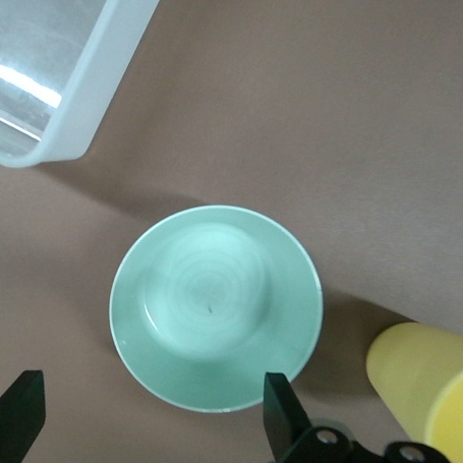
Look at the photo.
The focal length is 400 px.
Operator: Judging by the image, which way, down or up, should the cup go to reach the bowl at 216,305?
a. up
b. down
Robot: a. up
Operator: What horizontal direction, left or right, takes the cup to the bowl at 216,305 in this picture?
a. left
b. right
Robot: a. left
